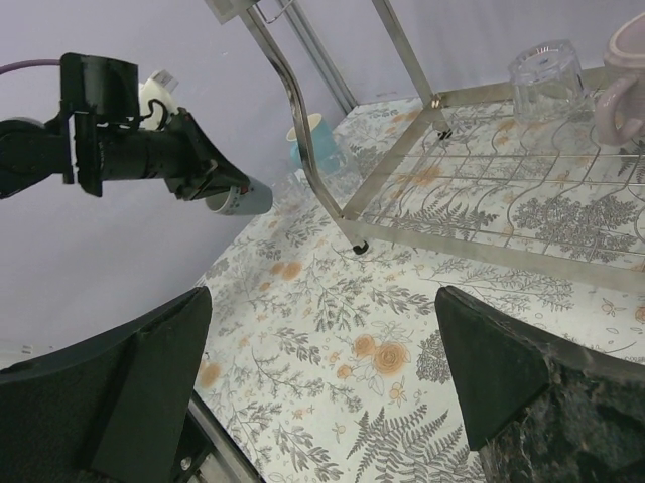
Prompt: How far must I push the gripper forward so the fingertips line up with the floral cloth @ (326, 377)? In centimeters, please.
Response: 9.8

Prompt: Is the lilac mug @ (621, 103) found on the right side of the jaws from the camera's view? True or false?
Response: true

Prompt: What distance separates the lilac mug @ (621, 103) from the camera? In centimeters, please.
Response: 36.1

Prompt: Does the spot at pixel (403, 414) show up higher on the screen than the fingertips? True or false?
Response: false

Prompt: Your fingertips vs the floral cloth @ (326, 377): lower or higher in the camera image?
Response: higher

